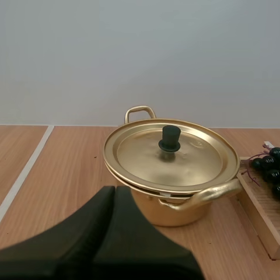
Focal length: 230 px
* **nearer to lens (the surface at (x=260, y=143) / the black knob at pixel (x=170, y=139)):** the black knob at pixel (x=170, y=139)
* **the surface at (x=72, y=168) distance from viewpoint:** 0.368 meters
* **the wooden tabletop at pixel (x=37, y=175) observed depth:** 0.350 meters
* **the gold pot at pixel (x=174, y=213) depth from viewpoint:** 0.252 meters
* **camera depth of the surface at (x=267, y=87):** 0.469 meters
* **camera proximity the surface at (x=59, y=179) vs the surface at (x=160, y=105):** the surface at (x=59, y=179)
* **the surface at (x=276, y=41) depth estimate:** 0.422 meters
